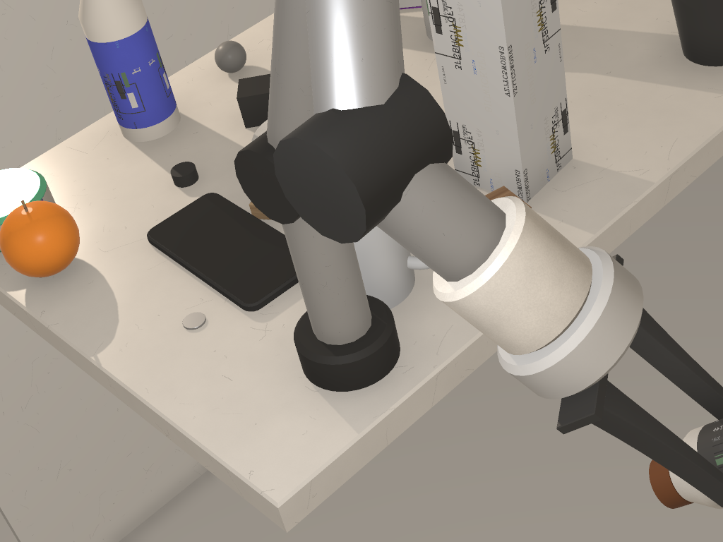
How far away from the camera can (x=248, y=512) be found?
6.415 feet

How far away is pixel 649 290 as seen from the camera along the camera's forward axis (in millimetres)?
2171

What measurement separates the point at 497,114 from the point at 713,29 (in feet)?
0.79

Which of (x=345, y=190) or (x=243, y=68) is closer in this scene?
(x=345, y=190)

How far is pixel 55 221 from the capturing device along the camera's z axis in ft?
3.27

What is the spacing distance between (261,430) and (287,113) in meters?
0.25

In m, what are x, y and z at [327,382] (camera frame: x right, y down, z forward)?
(-0.024, 0.078, 0.853)

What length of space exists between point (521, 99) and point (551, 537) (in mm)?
1040

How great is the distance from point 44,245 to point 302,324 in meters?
0.25

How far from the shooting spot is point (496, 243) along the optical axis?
0.55 meters

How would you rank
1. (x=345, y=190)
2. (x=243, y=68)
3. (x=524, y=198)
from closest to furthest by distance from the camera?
(x=345, y=190), (x=524, y=198), (x=243, y=68)

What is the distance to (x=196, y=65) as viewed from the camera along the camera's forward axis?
1.26m

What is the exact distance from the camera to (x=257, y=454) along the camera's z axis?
83.0 cm

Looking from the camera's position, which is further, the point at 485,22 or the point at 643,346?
the point at 485,22

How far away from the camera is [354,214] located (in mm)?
524

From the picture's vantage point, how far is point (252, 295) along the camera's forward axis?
94.7 cm

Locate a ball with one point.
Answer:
[230,56]

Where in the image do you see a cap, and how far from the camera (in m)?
[184, 174], 1.086 m

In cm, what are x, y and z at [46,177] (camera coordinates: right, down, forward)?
(-29.6, -8.8, 114.8)
